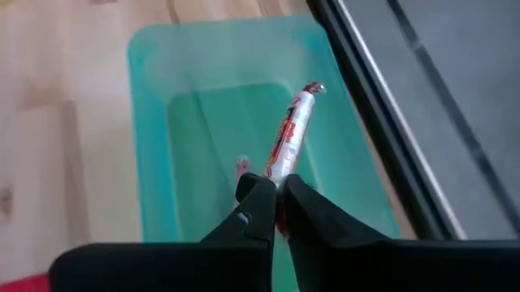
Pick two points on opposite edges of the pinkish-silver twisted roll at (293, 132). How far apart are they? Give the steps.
True size ≈ 1.1 cm
Edge pixels: (281, 128), (304, 137)
Size in the image = √((304 − 281)² + (137 − 128)²) = 25 px
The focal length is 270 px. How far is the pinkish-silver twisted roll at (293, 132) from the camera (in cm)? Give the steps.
Distance = focal length × true size ÷ size in the image = 270 × 1.1 ÷ 25 = 11.9 cm
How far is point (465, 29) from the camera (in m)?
0.306
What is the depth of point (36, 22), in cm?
22.8
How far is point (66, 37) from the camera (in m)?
0.227
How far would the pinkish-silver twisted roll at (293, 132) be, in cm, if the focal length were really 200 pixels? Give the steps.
Distance = focal length × true size ÷ size in the image = 200 × 1.1 ÷ 25 = 8.8 cm
